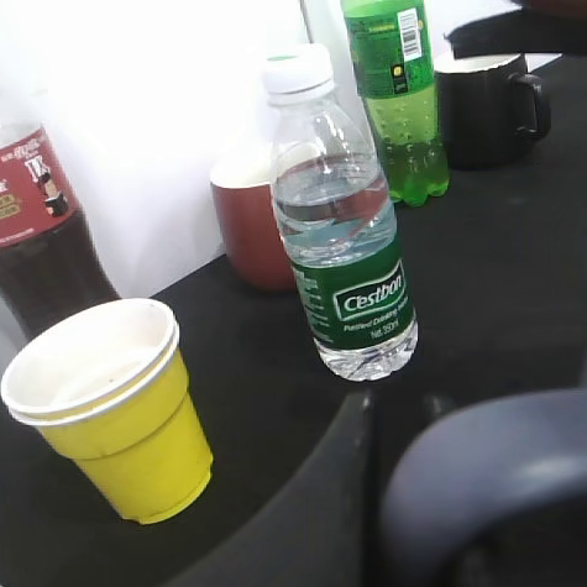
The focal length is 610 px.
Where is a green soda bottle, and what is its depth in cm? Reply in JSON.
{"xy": [397, 100], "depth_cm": 43.1}
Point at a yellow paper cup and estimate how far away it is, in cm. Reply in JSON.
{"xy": [106, 409], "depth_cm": 22.6}
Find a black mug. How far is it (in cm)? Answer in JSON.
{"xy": [489, 104], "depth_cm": 47.2}
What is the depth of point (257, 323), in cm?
37.7
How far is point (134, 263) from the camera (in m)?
0.420
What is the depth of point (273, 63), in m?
0.249
